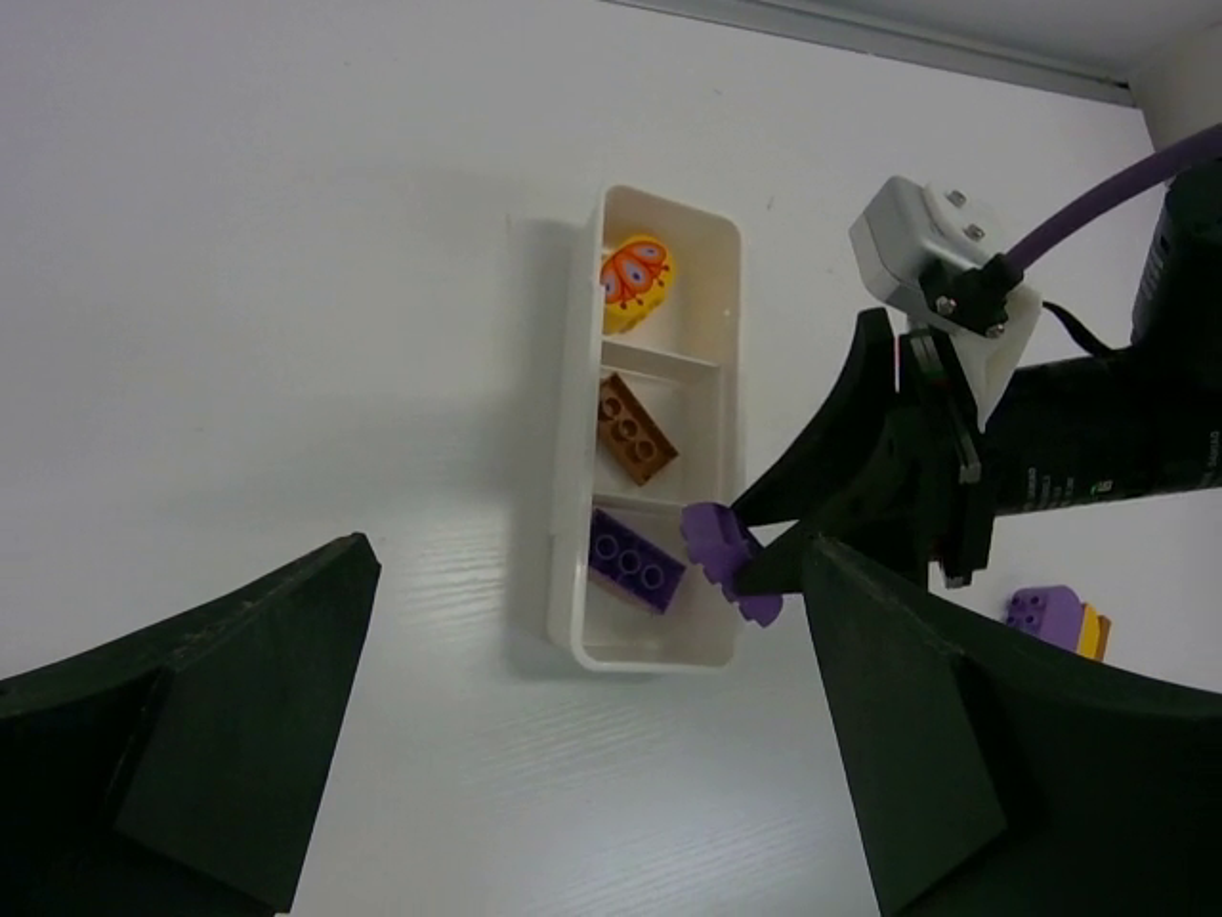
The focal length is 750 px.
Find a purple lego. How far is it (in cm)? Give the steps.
Pixel: (722, 545)
Edges: (710, 580), (757, 540)
Size in the image = √((757 − 710)² + (580 − 540)²) = 62 px
Actual size ≈ 2.9 cm
Distance = focal length × actual size / size in the image = 750 × 2.9 / 62 = 35.1 cm
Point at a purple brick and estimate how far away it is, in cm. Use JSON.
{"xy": [1051, 612], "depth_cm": 54.0}
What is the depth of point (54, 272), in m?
0.350
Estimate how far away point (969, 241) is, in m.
0.214
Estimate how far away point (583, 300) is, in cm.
41.9
